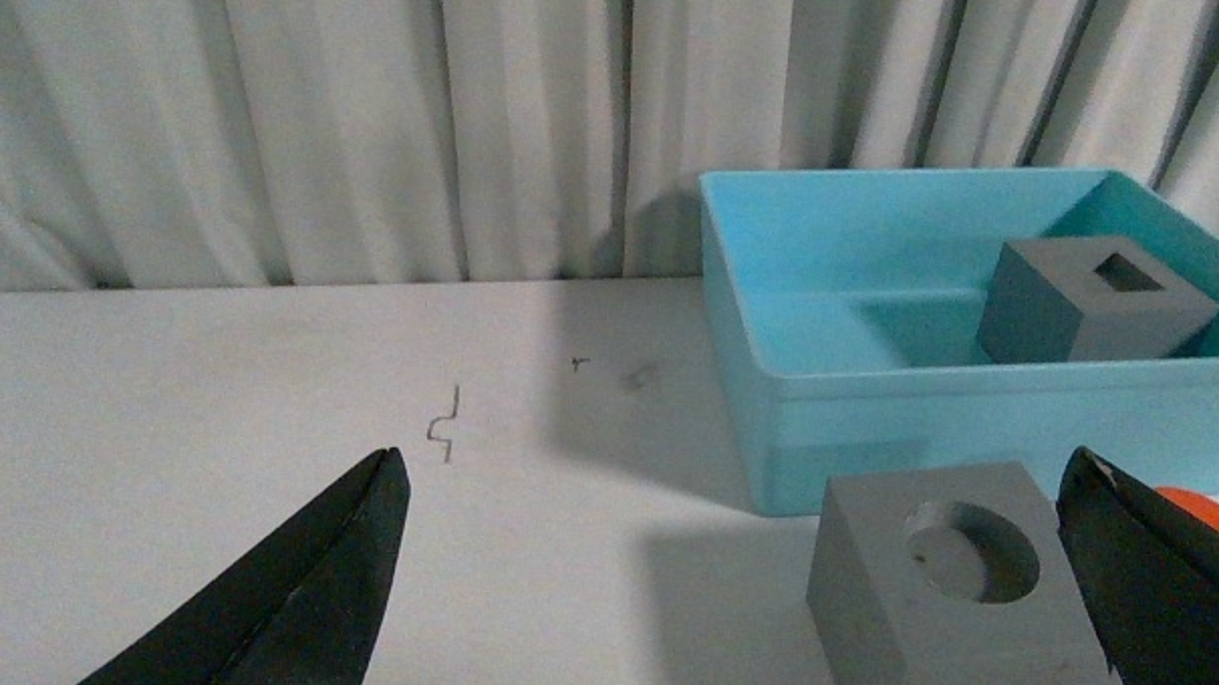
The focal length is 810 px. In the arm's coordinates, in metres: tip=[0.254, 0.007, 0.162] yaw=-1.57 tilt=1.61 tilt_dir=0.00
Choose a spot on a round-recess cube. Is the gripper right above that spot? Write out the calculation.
Round-recess cube: at (968, 629)
Spot straight below the gripper: below the image
Offset right in the image ≈ 0.110 m
Offset up in the image ≈ 0.109 m
Image right, in the arm's axes = (cos(yaw), sin(yaw)) = (cos(-1.57), sin(-1.57)) = (0.001, -1.000)
Image up, in the arm's axes = (-sin(yaw), cos(yaw)) = (1.000, 0.001)
Move = offset right × image right + offset up × image up = 0.110 × (0.001, -1.000) + 0.109 × (1.000, 0.001) = (0.109, -0.110) m
Goal = tip + move = (0.254, 0.007) + (0.109, -0.110) = (0.363, -0.103) m
Length of the move = √(0.109² + (-0.110)²) = 0.155 m
Lined up (within 0.02 m)? 0.155 ≥ 0.02, so no
